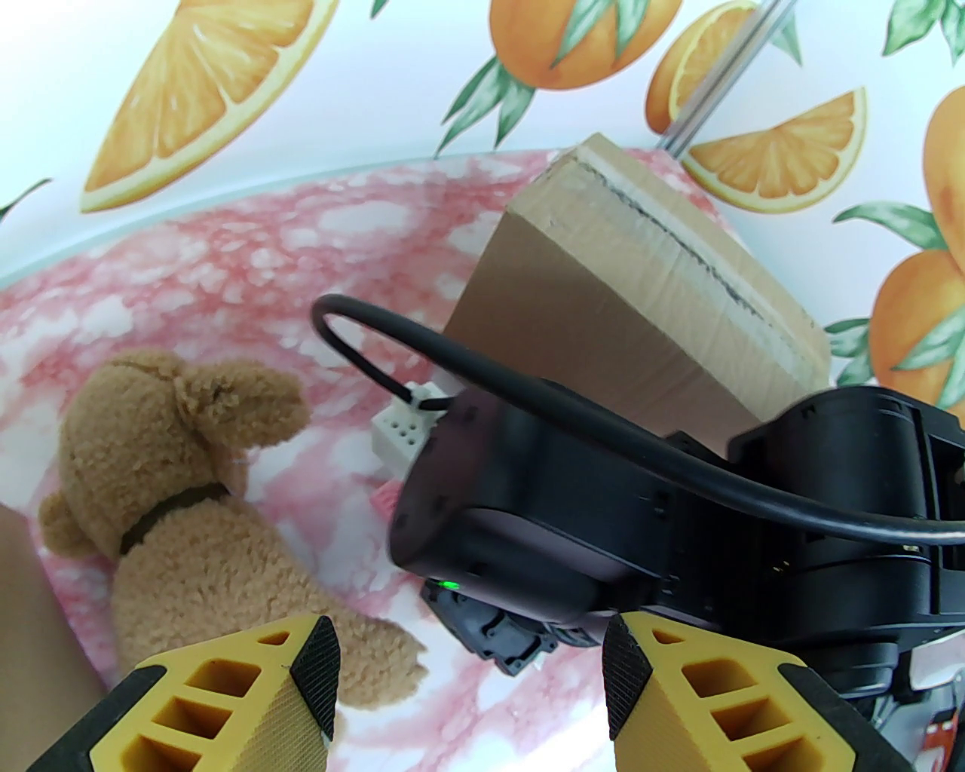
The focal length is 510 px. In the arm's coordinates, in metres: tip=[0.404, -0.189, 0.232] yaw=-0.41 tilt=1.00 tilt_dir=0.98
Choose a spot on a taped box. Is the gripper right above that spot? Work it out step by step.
Taped box: at (626, 302)
Going straight down, the gripper lands at: (366, 632)
Offset right in the picture ≈ 0.110 m
Offset up in the picture ≈ 0.149 m
Picture right, in the arm's axes = (cos(yaw), sin(yaw)) = (cos(-0.41), sin(-0.41)) = (0.917, -0.399)
Picture up, in the arm's axes = (-sin(yaw), cos(yaw)) = (0.399, 0.917)
Move = offset right · picture right + offset up · picture up = 0.110 · (0.917, -0.399) + 0.149 · (0.399, 0.917) = (0.160, 0.093) m
Target = tip + move = (0.404, -0.189) + (0.160, 0.093) = (0.564, -0.096) m
Distance to move = √(0.160² + 0.093²) = 0.185 m
Lined up (within 0.02 m)? 0.185 ≥ 0.02, so no
